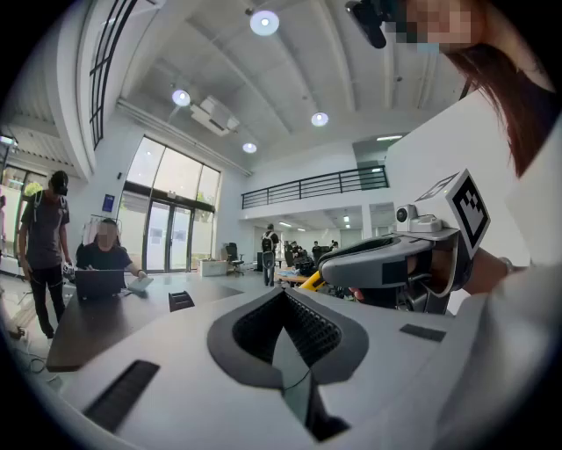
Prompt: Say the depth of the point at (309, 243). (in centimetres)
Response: around 801 centimetres

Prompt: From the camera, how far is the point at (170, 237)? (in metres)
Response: around 3.63 metres

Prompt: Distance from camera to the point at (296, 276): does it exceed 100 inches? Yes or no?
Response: no

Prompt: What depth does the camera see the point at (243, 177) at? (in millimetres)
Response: around 6201 millimetres

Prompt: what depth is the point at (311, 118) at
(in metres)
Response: around 4.28 metres

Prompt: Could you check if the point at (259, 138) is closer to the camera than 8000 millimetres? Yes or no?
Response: yes

